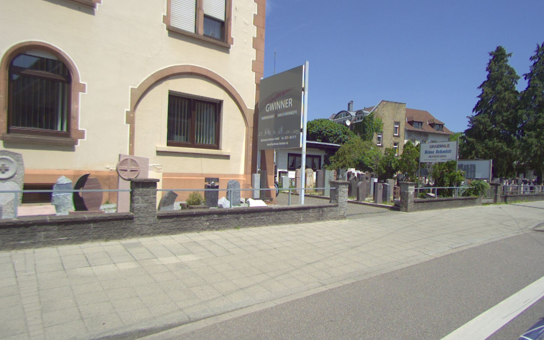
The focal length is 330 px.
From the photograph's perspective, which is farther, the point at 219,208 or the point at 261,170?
the point at 261,170

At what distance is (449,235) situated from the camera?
26.5 ft

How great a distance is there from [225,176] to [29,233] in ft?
20.0

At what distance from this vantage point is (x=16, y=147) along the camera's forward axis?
283 inches

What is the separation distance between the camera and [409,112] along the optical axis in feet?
183

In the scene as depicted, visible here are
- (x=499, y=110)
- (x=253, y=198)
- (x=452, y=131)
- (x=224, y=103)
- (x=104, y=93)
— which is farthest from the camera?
(x=452, y=131)

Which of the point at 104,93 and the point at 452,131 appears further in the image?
the point at 452,131

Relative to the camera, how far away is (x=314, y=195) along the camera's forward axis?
15.6m

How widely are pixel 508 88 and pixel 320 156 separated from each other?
95.3ft

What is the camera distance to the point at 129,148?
8640mm

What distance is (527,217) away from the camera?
11507 mm

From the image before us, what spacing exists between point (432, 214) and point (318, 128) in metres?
14.1

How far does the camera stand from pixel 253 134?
1113 cm

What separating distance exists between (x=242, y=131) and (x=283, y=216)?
13.0ft

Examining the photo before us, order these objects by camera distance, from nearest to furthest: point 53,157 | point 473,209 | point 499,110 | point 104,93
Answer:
1. point 53,157
2. point 104,93
3. point 473,209
4. point 499,110

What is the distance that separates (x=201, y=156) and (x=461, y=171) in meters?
12.6

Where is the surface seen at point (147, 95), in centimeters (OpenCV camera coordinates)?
(-343, -197, 897)

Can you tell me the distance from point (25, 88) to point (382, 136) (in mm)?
46177

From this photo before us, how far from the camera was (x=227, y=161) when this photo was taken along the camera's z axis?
10.6 m

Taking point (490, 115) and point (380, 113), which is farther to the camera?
point (380, 113)

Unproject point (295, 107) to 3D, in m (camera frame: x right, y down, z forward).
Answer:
(0.66, -1.69, 9.24)

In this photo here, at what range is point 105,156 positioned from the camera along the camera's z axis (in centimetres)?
830

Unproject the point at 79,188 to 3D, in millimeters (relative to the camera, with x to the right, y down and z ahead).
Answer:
(-3626, 332, 6096)
